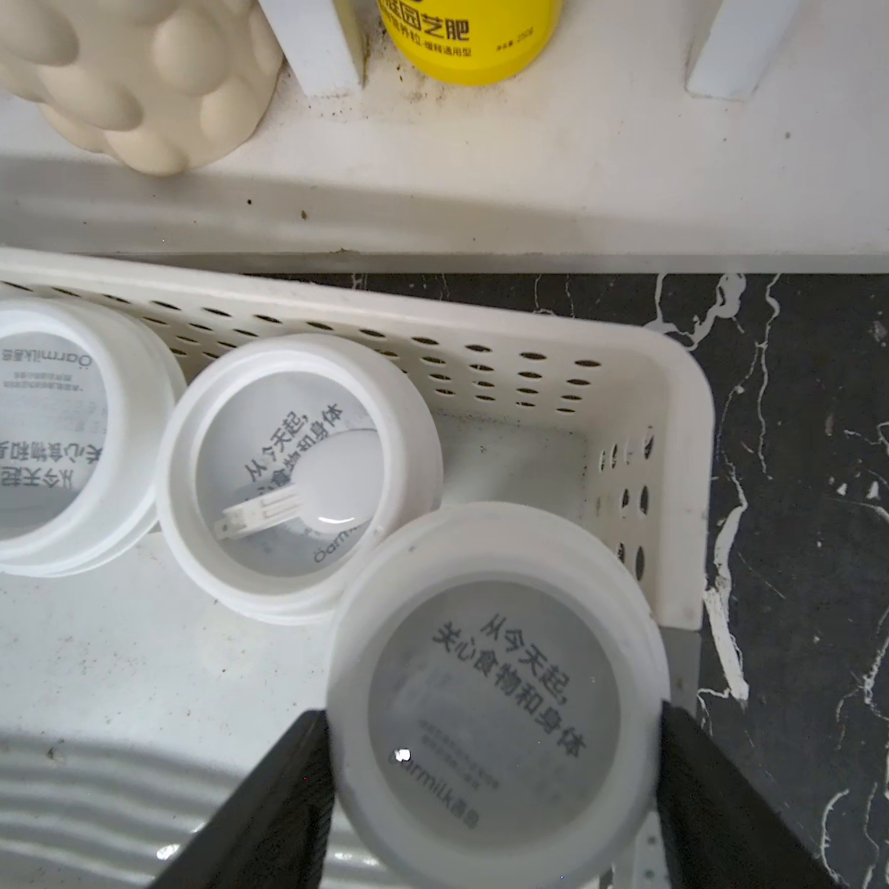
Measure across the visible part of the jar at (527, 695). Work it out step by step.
True span ≈ 5.7 cm
Opposite edges: (327, 695), (668, 695)
Apparent span = 668 − 327 = 341 px
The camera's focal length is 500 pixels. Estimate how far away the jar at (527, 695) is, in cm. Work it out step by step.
Distance = focal length × true span ÷ apparent span = 500 × 5.7 ÷ 341 = 8.4 cm
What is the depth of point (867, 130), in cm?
19.6
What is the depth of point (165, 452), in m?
0.124
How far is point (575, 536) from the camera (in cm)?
8.8
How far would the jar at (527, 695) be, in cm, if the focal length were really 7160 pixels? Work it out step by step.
Distance = focal length × true span ÷ apparent span = 7160 × 5.7 ÷ 341 = 119.7 cm
